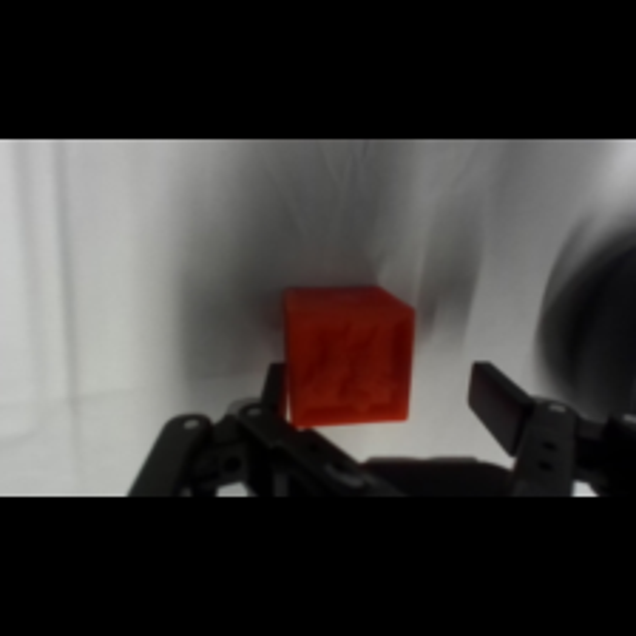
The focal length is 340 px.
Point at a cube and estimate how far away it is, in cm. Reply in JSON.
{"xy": [350, 353], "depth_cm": 14.3}
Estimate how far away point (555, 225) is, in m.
0.192
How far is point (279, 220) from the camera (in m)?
0.174
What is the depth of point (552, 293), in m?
0.203
